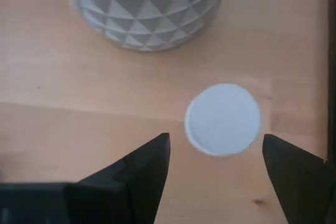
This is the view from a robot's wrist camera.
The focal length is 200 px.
**How much up or down, in gripper terms, separates the jaws' aim from the pill bottle at (223, 119)? Round it.**
up by 0.02 m

**sideways + vertical offset from gripper axis to the white patterned plant pot at (147, 22)
Round it.**
left by 0.04 m, then up by 0.06 m

**Tell me the along-axis distance from the gripper's tips to the white patterned plant pot at (147, 22). Round it.**
0.04 m

**Please tell me the depth of the pill bottle at (223, 119) as seen from the camera. Round it.**
0.10 m

